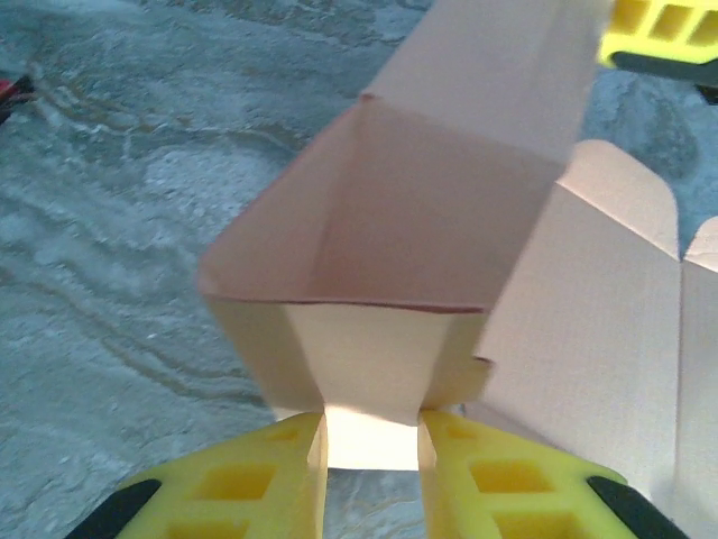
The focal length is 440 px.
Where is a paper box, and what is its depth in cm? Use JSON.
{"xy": [352, 285], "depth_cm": 7.6}
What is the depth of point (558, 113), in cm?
8.7
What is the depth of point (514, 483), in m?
0.071
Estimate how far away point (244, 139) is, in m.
0.192
